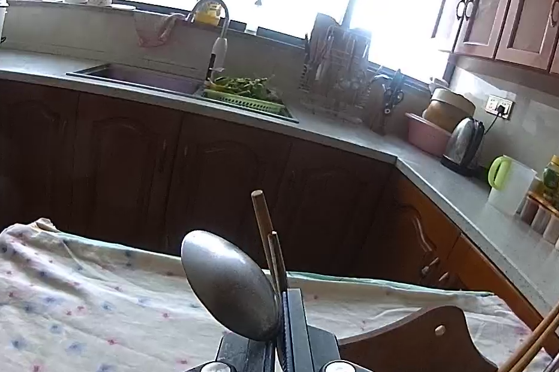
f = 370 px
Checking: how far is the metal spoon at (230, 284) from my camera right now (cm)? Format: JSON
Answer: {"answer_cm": 9.2}
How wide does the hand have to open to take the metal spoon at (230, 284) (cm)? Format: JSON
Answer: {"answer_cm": 1.8}
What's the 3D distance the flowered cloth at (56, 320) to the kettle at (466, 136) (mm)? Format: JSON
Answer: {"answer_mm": 1424}
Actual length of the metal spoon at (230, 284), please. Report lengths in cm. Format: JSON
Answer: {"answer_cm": 3.6}
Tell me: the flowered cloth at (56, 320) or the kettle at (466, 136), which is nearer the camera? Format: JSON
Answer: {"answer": "flowered cloth"}
